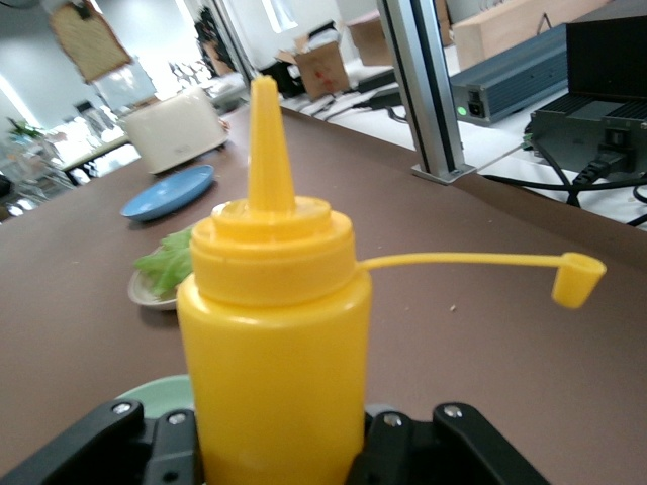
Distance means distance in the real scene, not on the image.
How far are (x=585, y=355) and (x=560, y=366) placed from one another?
16 millimetres

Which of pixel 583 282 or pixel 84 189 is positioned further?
pixel 84 189

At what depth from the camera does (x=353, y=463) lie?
3.57 inches

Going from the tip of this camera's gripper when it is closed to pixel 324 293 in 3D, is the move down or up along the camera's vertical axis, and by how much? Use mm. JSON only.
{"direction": "up", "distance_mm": 50}

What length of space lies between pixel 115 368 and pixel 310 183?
0.36 m

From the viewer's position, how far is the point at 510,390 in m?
0.23

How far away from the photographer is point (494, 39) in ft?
2.50

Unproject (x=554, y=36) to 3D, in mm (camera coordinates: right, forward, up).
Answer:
(349, 591, 317)

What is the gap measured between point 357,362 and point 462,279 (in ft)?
0.82

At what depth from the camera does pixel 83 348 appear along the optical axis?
44.4cm

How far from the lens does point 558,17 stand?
0.76 metres

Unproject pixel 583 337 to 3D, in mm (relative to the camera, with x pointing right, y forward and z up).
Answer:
(157, 236, -57)

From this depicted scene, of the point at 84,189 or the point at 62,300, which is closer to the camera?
the point at 62,300

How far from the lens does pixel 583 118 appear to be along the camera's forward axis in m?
0.36

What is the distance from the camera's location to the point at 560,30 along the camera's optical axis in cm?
60.3

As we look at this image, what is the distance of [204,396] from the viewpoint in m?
0.09

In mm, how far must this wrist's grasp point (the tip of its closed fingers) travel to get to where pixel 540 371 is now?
152

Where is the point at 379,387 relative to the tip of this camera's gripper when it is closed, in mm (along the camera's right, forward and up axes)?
(46, 96, -35)

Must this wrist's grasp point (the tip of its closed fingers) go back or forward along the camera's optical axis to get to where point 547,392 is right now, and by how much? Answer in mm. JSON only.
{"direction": "forward", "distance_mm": 53}

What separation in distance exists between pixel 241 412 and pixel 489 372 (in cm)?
20.3

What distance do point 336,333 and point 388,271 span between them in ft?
0.93

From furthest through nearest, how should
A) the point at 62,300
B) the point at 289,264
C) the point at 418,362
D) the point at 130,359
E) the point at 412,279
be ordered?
the point at 62,300
the point at 130,359
the point at 412,279
the point at 418,362
the point at 289,264

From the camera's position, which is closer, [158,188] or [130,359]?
[130,359]

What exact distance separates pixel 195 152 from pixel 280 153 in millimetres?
1016

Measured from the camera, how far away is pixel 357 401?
0.09m

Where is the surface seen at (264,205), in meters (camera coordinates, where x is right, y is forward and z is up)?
(-0.013, 0.082, 0.008)

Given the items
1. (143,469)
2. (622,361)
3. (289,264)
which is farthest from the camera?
(622,361)
